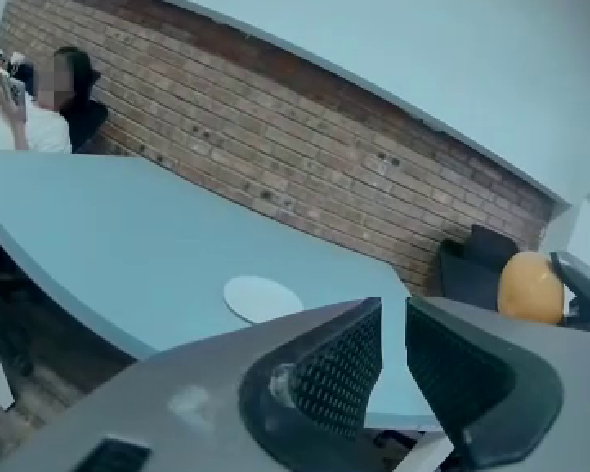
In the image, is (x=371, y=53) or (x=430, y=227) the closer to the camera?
(x=371, y=53)

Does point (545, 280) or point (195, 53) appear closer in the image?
point (545, 280)

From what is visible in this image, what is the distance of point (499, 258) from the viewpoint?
886 mm

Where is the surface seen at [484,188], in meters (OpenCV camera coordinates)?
(0.938, -0.209, 0.977)

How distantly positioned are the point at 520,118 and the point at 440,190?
555 millimetres

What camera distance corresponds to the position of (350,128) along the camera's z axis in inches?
38.74

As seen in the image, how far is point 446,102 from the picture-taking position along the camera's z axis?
0.78m

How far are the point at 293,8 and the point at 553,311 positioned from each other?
1.18 m

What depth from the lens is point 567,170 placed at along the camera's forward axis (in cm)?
75.7

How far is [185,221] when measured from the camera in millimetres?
737

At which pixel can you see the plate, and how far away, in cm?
(262, 298), 51.7 cm

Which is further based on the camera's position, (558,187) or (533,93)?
(558,187)

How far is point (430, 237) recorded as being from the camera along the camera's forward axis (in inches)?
42.15

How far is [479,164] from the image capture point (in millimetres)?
948

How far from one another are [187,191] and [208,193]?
10.9 cm

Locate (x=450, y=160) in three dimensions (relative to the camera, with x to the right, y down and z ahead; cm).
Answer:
(71.9, -34.3, 96.5)

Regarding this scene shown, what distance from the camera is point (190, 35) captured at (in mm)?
950

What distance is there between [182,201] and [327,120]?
64.6cm
